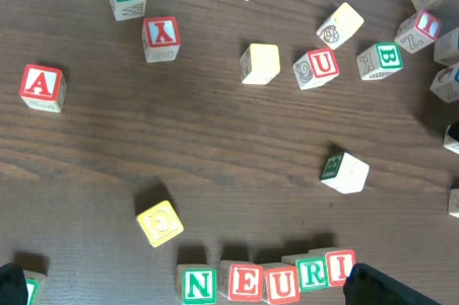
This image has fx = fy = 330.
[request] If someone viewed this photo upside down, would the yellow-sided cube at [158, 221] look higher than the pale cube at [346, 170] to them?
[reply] yes
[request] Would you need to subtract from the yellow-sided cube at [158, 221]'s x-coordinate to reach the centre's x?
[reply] no
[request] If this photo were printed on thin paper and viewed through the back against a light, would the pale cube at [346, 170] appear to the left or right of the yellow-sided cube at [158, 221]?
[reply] left
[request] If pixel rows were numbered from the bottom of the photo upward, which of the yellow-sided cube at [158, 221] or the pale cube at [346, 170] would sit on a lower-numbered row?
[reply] the yellow-sided cube
